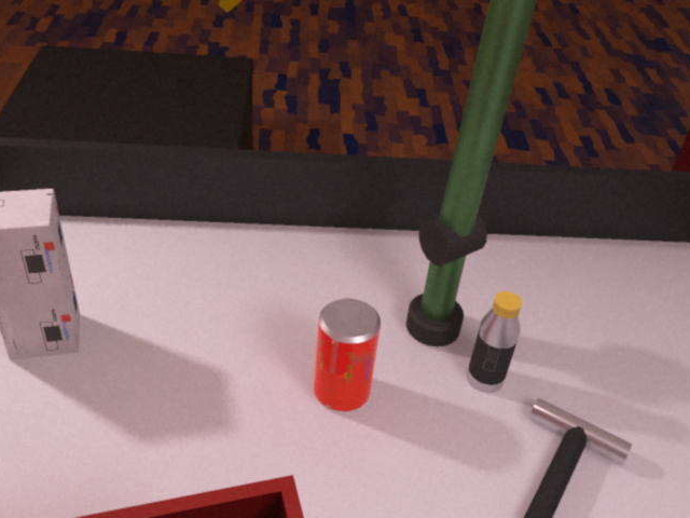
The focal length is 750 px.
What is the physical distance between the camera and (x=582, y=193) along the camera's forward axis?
3.548 feet

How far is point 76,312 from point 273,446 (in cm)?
29.4

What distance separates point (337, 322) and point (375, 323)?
0.04m

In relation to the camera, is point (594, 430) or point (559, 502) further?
point (594, 430)

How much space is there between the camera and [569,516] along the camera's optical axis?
776 mm

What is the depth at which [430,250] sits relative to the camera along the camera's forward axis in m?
0.86

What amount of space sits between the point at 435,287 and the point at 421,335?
7.1 cm

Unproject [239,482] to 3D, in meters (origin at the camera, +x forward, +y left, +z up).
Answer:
(0.776, 0.108, -0.230)

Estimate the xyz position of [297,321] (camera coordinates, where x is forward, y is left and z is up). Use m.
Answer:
(0.958, 0.061, -0.079)

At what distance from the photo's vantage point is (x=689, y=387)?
923mm

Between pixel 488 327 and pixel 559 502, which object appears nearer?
pixel 559 502

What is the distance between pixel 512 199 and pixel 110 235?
57.3 cm

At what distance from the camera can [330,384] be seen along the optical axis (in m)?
0.82

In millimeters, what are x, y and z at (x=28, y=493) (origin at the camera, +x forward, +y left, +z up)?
(749, 314, -233)

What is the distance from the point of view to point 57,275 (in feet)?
2.66

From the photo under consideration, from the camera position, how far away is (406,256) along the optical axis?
1072mm

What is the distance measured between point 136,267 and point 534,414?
54.5 cm

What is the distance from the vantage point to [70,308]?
0.86m

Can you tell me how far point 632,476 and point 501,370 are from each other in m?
0.18

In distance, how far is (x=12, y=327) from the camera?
0.84m
